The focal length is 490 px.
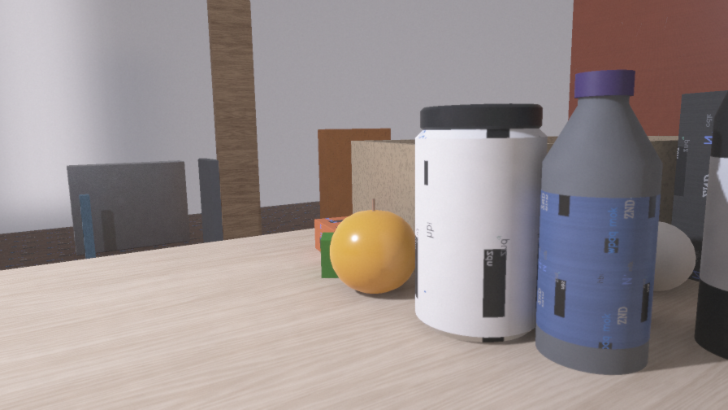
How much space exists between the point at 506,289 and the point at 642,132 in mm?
116

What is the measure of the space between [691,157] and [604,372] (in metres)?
0.253

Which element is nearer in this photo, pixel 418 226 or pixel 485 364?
pixel 485 364

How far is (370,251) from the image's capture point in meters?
0.373

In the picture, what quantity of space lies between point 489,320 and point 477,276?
0.096ft

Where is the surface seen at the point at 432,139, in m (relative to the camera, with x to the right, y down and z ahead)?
(0.042, -0.040, 0.302)

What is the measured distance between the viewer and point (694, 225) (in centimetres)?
42.1

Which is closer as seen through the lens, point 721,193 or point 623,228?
point 623,228

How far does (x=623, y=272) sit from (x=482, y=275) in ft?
0.251

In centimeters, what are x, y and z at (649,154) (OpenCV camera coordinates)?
(14.9, -2.6, 25.5)

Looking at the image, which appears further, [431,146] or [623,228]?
[431,146]

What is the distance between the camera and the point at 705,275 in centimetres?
29.3

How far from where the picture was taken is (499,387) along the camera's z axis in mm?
255

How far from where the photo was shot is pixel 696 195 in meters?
0.417

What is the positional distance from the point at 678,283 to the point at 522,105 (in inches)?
8.44

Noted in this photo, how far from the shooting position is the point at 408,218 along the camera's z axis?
0.473 m

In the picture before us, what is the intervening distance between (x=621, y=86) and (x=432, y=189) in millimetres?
118

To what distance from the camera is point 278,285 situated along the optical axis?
1.410 feet

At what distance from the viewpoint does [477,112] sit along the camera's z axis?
286 mm

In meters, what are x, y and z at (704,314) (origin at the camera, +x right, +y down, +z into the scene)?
(0.205, 0.066, 0.294)

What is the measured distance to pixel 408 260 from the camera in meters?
0.384
